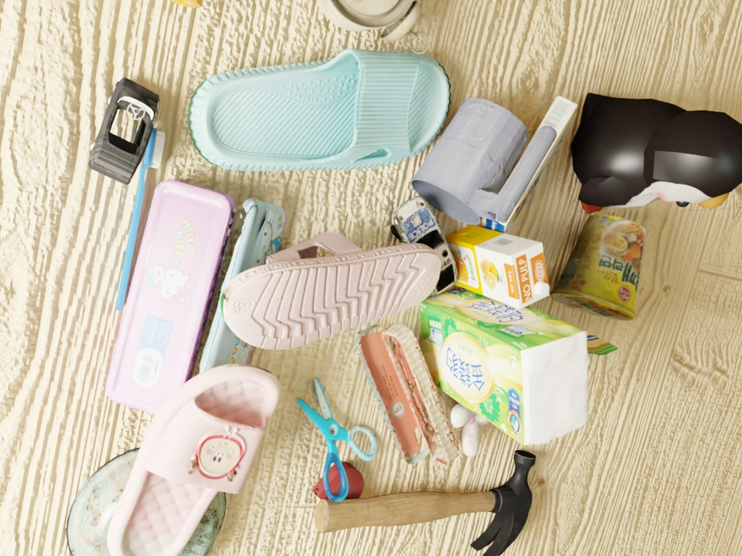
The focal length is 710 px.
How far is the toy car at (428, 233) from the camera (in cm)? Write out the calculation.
Edges: (399, 205), (454, 282)
Physical size across the view ≈ 10.0 cm
Size in the image = √((454 - 399)² + (282 - 205)²) = 95 px
Depth = focal length · physical size / size in the image = 710 · 10.0 / 95 = 74.7 cm
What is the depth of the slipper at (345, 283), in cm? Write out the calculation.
Edges: (225, 322), (432, 249)
Physical size across the view ≈ 21.5 cm
Size in the image = √((432 - 225)² + (322 - 249)²) = 219 px
Depth = focal length · physical size / size in the image = 710 · 21.5 / 219 = 69.7 cm
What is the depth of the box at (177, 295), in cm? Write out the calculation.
Edges: (198, 187), (137, 409)
Physical size across the view ≈ 21.4 cm
Size in the image = √((198 - 137)² + (409 - 187)²) = 230 px
Depth = focal length · physical size / size in the image = 710 · 21.4 / 230 = 66.1 cm
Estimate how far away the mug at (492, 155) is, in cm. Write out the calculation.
Edges: (559, 97), (478, 224)
Physical size across the view ≈ 15.3 cm
Size in the image = √((559 - 478)² + (224 - 97)²) = 151 px
Depth = focal length · physical size / size in the image = 710 · 15.3 / 151 = 71.9 cm
